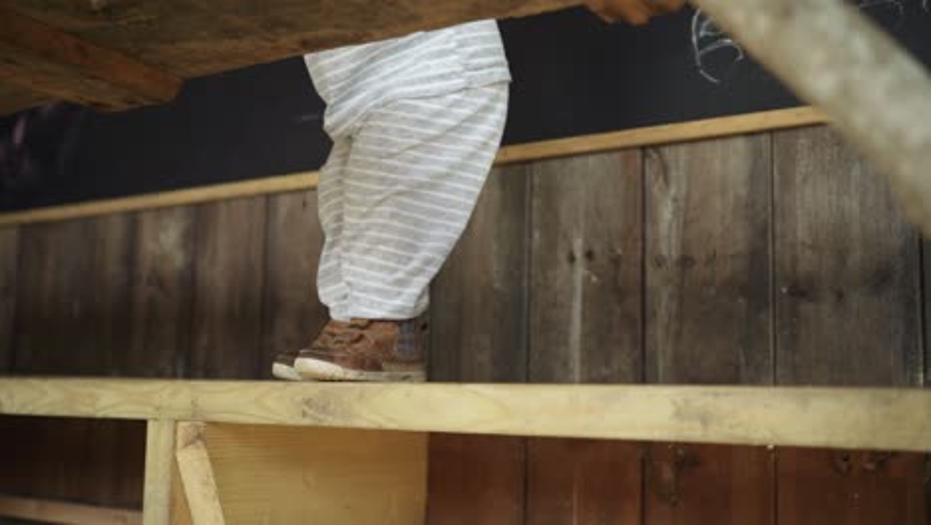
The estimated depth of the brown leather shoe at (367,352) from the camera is 1624 millimetres.
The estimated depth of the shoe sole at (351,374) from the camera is 1608 millimetres.
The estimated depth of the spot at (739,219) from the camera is 1823 millimetres.
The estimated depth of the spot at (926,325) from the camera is 1679 millimetres.
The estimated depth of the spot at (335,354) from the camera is 1611 millimetres.
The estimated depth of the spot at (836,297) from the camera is 1740 millimetres.
